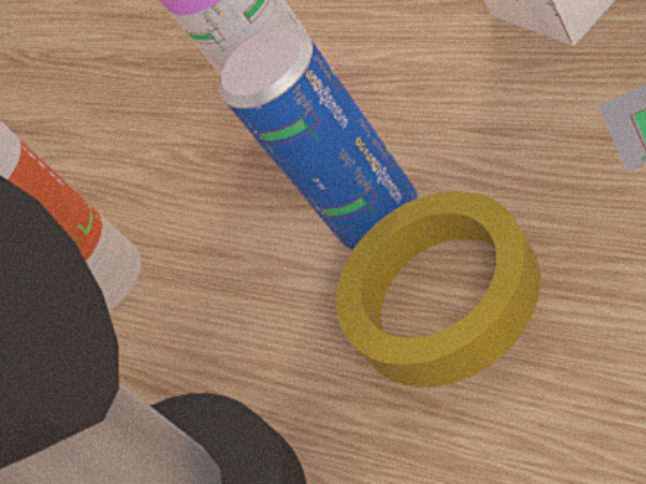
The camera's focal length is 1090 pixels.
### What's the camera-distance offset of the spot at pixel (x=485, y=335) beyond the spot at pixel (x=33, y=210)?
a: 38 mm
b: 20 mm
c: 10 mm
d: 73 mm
d

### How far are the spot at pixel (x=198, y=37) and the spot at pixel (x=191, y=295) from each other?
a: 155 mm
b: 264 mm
a

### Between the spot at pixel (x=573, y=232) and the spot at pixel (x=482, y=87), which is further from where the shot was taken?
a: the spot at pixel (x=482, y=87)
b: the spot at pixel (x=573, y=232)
a

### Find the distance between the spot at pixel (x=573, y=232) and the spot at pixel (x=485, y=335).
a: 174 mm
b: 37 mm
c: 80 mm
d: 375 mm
c

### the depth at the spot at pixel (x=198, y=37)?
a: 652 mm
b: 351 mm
a

